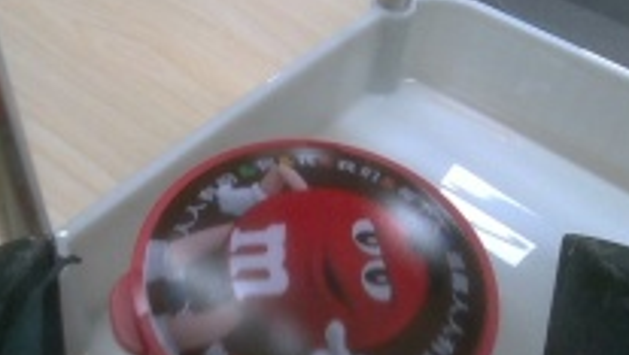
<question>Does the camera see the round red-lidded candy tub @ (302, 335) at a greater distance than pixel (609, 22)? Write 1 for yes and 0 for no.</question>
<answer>0</answer>
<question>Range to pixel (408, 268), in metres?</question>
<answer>About 0.12 metres</answer>
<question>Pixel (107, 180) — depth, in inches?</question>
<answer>About 11 inches</answer>
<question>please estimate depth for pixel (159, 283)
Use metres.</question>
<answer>About 0.11 metres</answer>
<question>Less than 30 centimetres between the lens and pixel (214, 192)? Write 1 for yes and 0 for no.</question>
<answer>1</answer>
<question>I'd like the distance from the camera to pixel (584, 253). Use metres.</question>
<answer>About 0.09 metres</answer>
